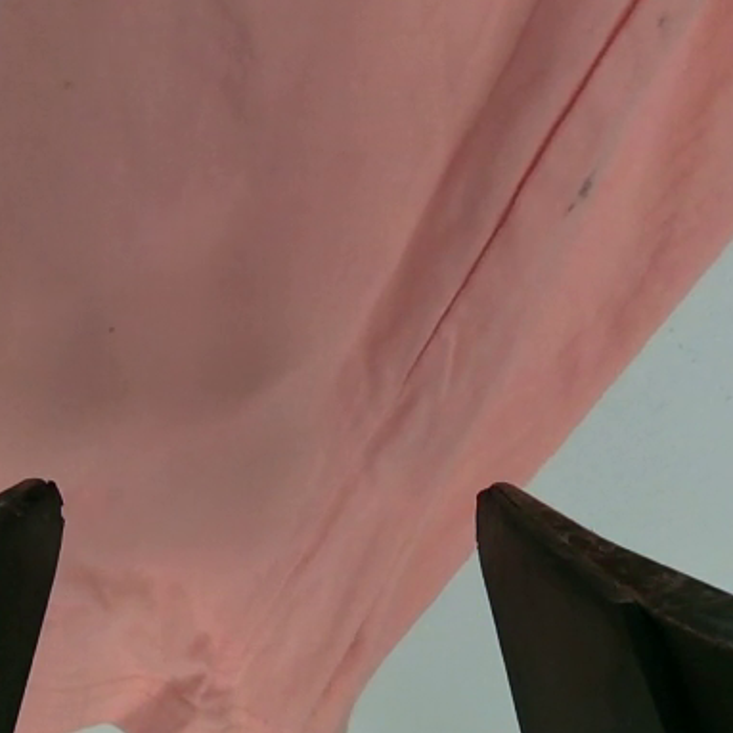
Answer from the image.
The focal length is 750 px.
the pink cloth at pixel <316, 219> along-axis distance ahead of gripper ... 72 mm
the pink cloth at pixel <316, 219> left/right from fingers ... Right by 11 mm
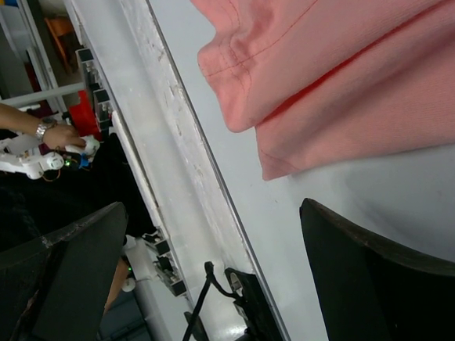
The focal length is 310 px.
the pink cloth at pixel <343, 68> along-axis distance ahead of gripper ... 14 mm
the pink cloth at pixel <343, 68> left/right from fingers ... Right by 47 mm
